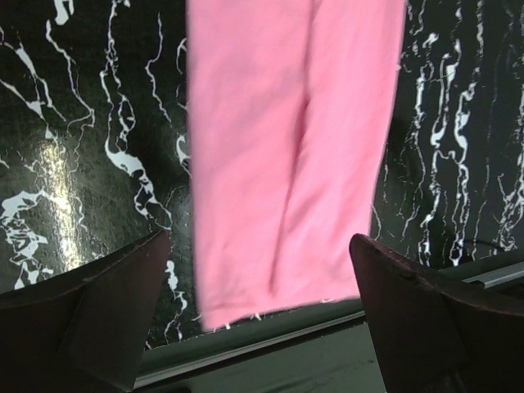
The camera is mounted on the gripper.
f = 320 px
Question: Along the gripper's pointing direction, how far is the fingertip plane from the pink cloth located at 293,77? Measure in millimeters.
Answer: Approx. 191mm

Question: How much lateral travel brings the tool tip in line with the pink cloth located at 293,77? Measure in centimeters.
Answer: 2.8cm right

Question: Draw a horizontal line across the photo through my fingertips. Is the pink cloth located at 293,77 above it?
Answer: Yes

